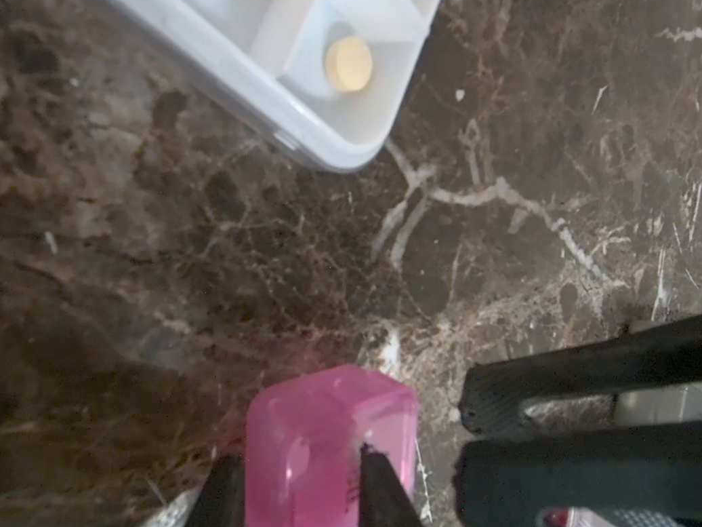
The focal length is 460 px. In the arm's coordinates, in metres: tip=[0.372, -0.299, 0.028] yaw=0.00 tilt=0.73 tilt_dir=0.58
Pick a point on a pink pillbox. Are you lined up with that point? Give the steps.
Pink pillbox: at (329, 415)
Where the gripper would land if lowered vertically: (298, 482)
Gap right in the image ~ 0.003 m
Gap up in the image ~ 0.015 m
Image right, in the arm's axes = (cos(yaw), sin(yaw)) = (cos(0.00), sin(0.00)) = (1.000, 0.000)
Image up, in the arm's axes = (-sin(yaw), cos(yaw)) = (0.000, 1.000)
Move = gap right * image right + gap up * image up = 0.003 * (1.000, 0.000) + 0.015 * (0.000, 1.000) = (0.003, 0.015) m
Goal = tip + move = (0.372, -0.299) + (0.003, 0.015) = (0.375, -0.284) m
Length of the move = sqrt(0.003**2 + 0.015**2) = 0.015 m
Lined up (within 0.02 m)? 0.015 < 0.02, so yes
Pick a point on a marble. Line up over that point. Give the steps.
Marble: at (6, 239)
Where the gripper would land if lowered vertically: (298, 482)
Gap right in the image ~ -0.048 m
Gap up in the image ~ 0.050 m
Image right, in the arm's axes = (cos(yaw), sin(yaw)) = (cos(0.00), sin(0.00)) = (1.000, 0.000)
Image up, in the arm's axes = (-sin(yaw), cos(yaw)) = (0.000, 1.000)
Move = gap right * image right + gap up * image up = -0.048 * (1.000, 0.000) + 0.050 * (0.000, 1.000) = (-0.048, 0.050) m
Goal = tip + move = (0.372, -0.299) + (-0.048, 0.050) = (0.324, -0.249) m
Length of the move = sqrt((-0.048)**2 + 0.050**2) = 0.069 m
Lined up before moving (within 0.02 m)? 0.069 >= 0.02, so no
